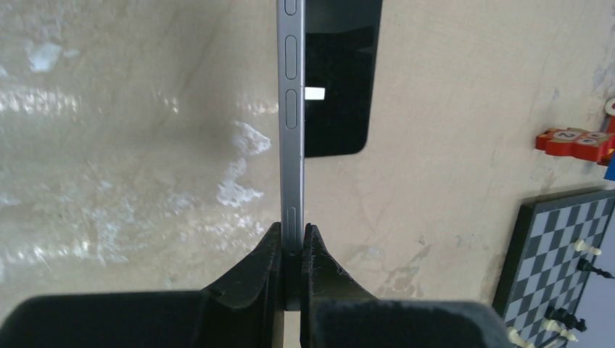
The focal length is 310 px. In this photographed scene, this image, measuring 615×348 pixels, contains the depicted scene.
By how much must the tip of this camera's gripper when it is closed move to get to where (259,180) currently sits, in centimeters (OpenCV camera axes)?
(-3.0, -2.2, 7.6)

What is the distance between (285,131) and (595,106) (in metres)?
0.583

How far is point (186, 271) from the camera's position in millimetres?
216

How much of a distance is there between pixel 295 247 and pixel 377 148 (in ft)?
0.592

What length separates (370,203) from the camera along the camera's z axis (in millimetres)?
286

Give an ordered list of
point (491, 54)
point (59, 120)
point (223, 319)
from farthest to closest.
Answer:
point (491, 54) → point (59, 120) → point (223, 319)

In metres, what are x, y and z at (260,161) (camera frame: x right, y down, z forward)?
(-0.037, -0.011, 0.221)

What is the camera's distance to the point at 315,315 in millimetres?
32

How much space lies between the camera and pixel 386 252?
0.317 m

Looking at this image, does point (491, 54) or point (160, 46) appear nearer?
point (160, 46)

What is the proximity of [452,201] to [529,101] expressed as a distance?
161 mm

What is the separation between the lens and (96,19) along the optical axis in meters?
0.155

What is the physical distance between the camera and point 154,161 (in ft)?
0.612

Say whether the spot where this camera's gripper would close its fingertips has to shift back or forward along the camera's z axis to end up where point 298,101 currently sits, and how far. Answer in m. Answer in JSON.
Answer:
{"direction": "back", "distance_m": 0.059}

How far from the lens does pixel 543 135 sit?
1.312ft

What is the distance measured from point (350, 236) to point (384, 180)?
0.197 ft

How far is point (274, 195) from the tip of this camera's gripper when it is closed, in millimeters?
89

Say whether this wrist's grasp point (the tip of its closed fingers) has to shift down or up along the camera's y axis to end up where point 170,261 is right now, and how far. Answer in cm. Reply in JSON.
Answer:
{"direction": "down", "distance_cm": 3.3}

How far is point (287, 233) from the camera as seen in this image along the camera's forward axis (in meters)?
0.108

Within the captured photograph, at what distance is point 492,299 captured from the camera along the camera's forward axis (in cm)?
47.3

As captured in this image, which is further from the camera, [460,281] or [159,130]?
[460,281]

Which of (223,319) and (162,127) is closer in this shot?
(223,319)

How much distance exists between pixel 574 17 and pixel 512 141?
16.6 cm

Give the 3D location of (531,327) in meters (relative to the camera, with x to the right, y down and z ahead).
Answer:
(0.382, 0.262, 0.536)

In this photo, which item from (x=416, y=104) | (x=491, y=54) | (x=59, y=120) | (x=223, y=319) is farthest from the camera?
(x=491, y=54)

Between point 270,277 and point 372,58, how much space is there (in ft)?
0.662

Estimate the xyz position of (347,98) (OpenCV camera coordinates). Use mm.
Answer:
(26, -59, 237)
